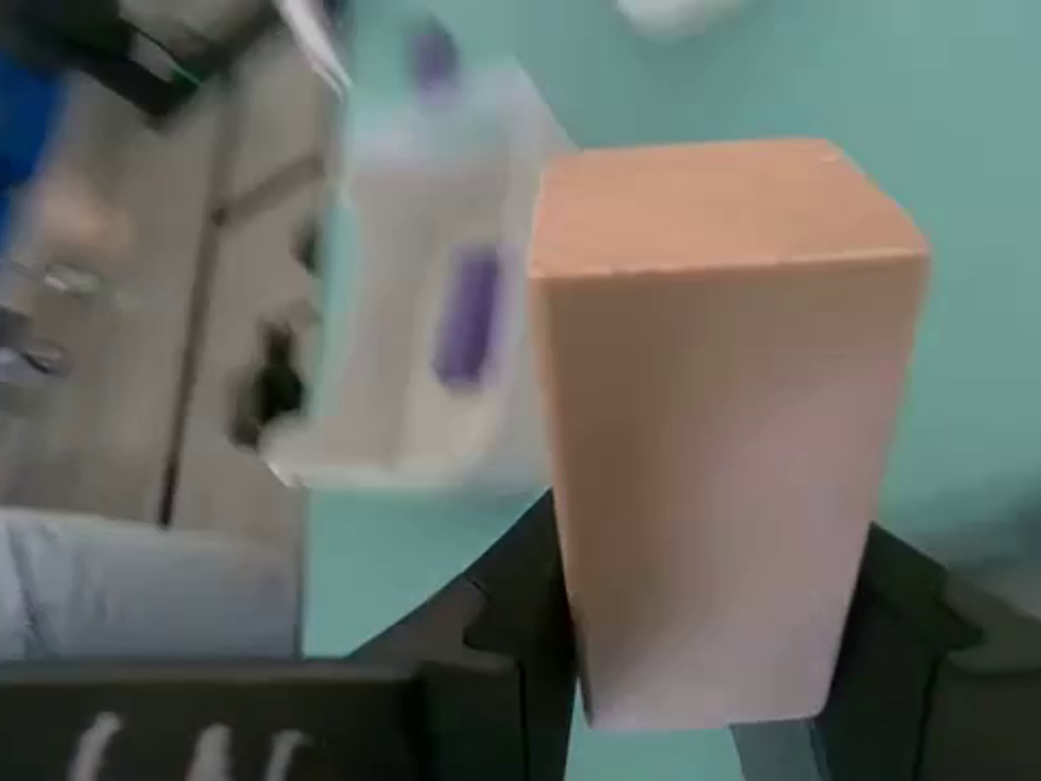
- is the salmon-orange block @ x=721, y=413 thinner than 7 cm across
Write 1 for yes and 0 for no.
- 1
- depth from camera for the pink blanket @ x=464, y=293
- No pink blanket in view, so I can't say.
